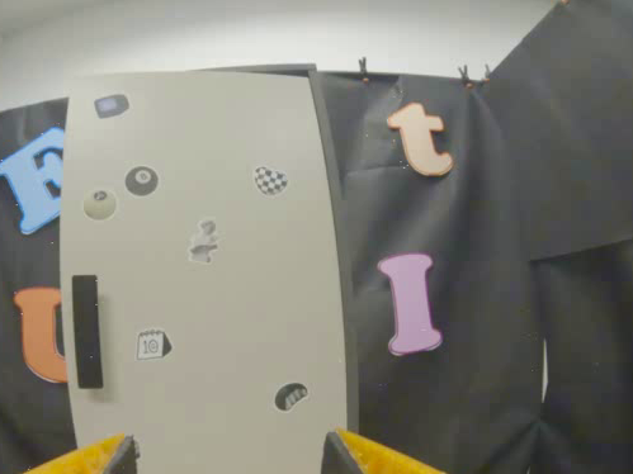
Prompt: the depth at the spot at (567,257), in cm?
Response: 104.8 cm

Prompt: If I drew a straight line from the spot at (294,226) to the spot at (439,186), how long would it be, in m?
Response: 0.839 m

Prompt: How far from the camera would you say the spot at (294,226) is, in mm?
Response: 527 mm

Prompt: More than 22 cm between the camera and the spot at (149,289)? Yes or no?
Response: Yes

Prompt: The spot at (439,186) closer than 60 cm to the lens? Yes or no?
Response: No

